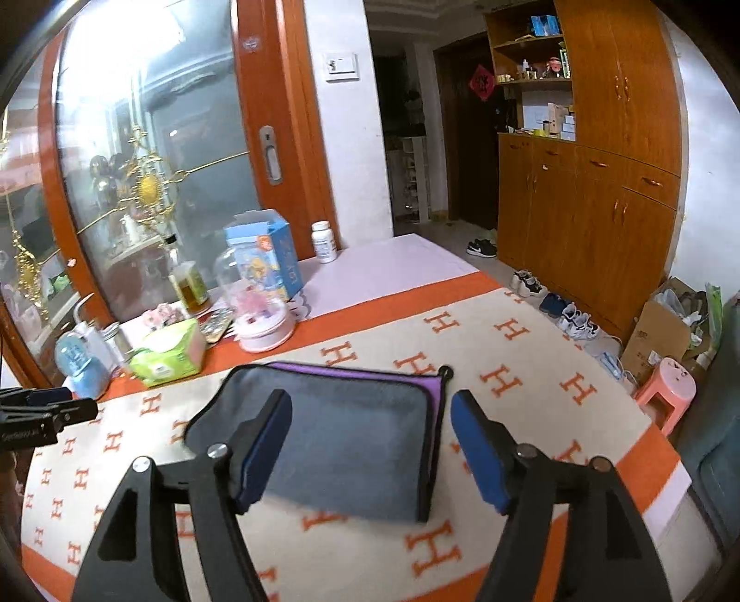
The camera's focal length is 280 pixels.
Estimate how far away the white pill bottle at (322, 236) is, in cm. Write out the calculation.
True span ≈ 10.8 cm
Edge pixels: (319, 221), (328, 262)
Span in the image = √((328 − 319)² + (262 − 221)²) = 42 px
Distance = focal length × true span ÷ span in the image = 280 × 10.8 ÷ 42 = 72.0 cm
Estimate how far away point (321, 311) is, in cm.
53.3
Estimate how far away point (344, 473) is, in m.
0.26
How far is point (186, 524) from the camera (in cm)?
20.7
